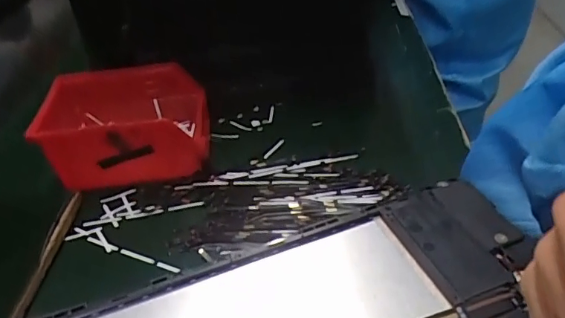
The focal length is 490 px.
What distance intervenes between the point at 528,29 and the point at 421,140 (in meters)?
0.412

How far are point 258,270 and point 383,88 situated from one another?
1.764 feet

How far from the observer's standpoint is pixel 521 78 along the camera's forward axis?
3.285 ft

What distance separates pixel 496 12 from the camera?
87.4 cm

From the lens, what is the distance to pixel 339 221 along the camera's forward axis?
0.661 ft

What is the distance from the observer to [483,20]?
0.868 meters

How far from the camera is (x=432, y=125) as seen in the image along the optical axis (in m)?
0.713

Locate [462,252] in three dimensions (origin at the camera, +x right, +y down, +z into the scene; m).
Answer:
(0.068, 0.035, 0.184)

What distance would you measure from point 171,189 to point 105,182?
6.1 centimetres

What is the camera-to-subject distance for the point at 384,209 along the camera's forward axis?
204mm

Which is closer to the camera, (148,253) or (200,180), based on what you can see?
(148,253)

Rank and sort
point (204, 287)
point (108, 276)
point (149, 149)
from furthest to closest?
1. point (149, 149)
2. point (108, 276)
3. point (204, 287)

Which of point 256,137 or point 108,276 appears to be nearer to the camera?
point 108,276

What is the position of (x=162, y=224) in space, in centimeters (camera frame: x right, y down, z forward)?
(-10.3, 5.6, 41.6)

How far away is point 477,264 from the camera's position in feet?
0.586

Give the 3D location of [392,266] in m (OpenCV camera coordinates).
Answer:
(0.042, 0.041, 0.185)

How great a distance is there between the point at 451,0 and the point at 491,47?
0.521 feet

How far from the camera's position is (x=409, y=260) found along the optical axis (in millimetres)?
186

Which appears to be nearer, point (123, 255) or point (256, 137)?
point (123, 255)

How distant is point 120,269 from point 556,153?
320 mm

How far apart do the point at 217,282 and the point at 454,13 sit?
0.780m

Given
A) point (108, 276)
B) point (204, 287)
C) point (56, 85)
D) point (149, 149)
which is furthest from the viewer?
point (56, 85)

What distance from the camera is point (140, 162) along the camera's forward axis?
44.0 cm
